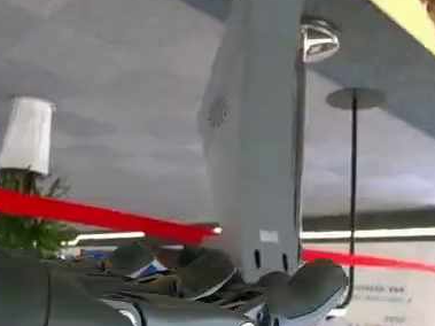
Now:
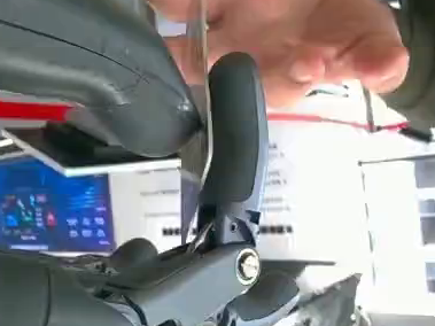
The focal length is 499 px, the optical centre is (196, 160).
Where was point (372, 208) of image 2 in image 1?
out of view
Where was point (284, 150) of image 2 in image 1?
[412, 297]
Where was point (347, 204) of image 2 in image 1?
out of view
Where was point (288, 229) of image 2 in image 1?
out of view
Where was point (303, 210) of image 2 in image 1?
out of view
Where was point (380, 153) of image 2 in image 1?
out of view
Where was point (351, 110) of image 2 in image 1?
out of view
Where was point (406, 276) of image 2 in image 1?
out of view
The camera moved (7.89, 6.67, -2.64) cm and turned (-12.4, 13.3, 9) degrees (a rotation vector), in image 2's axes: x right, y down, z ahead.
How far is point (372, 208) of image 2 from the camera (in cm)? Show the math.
Match in image 1: out of view, so can't triangulate
Estimated depth ≈ 563.2 cm
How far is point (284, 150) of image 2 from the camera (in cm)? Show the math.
Match in image 1: (412, 297)
Lens distortion: small
Corrected for the turn = (412, 297) rotated by (12.4, -13.3, -9) degrees = (290, 157)
Disparity in y = 157 - 150 = 7 px, too small to triangulate
Estimated depth ≈ 528.7 cm
